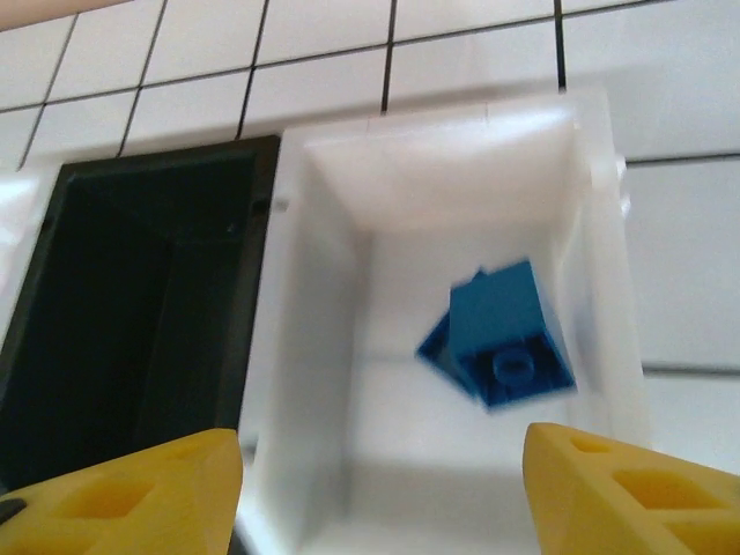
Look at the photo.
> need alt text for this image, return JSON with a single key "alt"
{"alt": "Wrist camera view of blue toy bricks in a white bin beside a black bin, with yellow gripper fingers in the foreground"}
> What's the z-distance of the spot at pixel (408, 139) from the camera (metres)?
0.172 metres
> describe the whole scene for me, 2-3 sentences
A white bin holding blue toy brick pieces sits on a white tiled surface with dark grout lines. A black bin, with nothing visible inside, is to its left. Two yellow gripper fingers with holes in them reach in from the bottom corners.
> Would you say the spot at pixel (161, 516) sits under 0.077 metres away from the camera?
Yes
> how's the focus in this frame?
Soft, blurry overall
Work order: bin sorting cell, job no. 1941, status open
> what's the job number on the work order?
The job number is 1941.
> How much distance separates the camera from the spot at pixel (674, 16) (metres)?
0.239 metres
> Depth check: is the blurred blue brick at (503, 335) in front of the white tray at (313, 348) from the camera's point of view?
Yes
